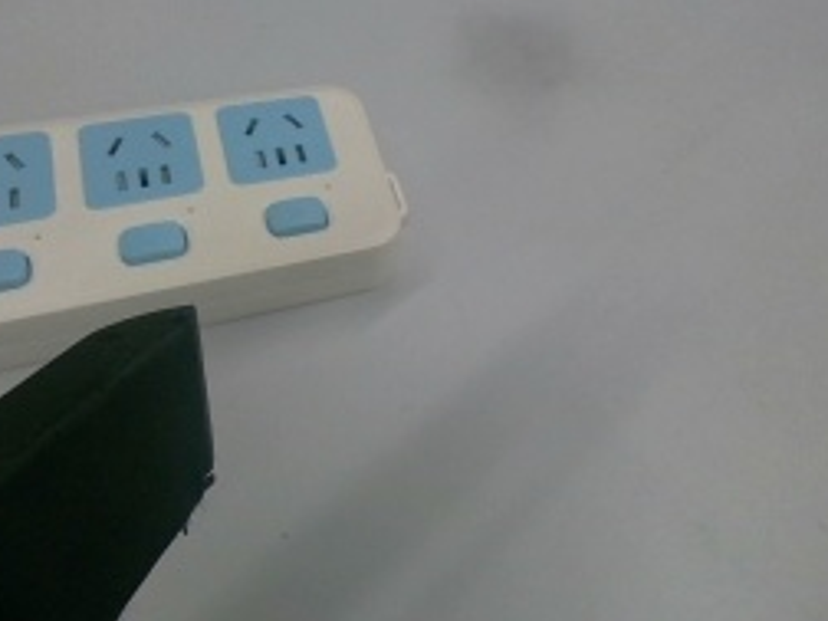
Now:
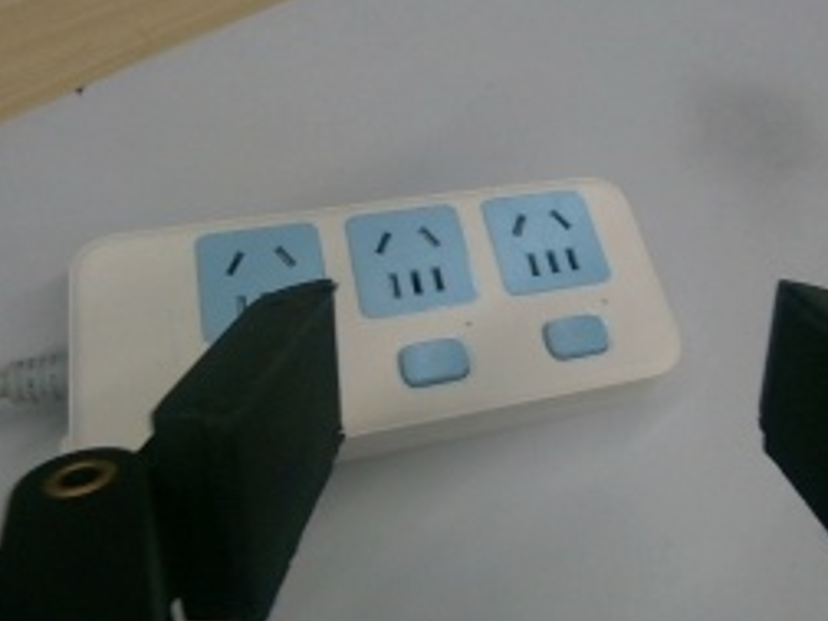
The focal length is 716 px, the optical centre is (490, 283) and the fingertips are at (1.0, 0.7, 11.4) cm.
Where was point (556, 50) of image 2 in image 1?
out of view
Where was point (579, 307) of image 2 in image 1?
[303, 192]
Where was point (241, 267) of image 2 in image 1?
out of view
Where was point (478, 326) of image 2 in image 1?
[200, 211]
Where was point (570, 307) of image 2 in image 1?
[293, 192]
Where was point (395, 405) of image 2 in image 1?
[111, 281]
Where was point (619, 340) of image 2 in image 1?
[339, 218]
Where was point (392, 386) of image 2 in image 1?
[110, 264]
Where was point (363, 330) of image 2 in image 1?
[86, 220]
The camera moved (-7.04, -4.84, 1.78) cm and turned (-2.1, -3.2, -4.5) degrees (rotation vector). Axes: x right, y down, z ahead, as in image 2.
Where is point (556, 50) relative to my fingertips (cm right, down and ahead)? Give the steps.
In image 1: out of view, so can't triangulate
Depth by eye ≈ 29.9 cm
Right of the camera = (x − centre x) × depth / focal length = (556 − 490) × 29.9 / 716 = 2.8 cm
Down from the camera = (y − centre y) × depth / focal length = (50 − 283) × 29.9 / 716 = -9.7 cm
From the fingertips = (right, down, depth) − fingertips = (2.8, -9.7, 29.9) − (1.0, 0.7, 11.4) = (1.8, -10.4, 18.5) cm
Between the fingers? no
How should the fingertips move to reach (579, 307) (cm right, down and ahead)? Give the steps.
In image 1: (303, 192)
Lens distortion: small
Without the rotation = (303, 192) rotated by (2.1, 3.2, 4.5) degrees = (353, 154)
Shift in x = 353 − 579 = -226 px
Pixels from centre = 353 − 490 = -137 px
Depth = (focal length × move right − pixels from centre × move ahead) / shift = (716 × (-7.04) − (-137) × 1.78) / (-226) = (-5040.64 − (-243.86)) / (-226) = -4796.78 / (-226) = 21.2 cm
Right of the camera = (x − centre x) × depth / focal length = (579 − 490) × 21.2 / 716 = 2.6 cm
Down from the camera = (y − centre y) × depth / focal length = (307 − 283) × 21.2 / 716 = 0.7 cm
From the fingertips = (right, down, depth) − fingertips = (2.6, 0.7, 21.2) − (1.0, 0.7, 11.4) = (1.6, 0.0, 9.8) cm
Between the fingers? no
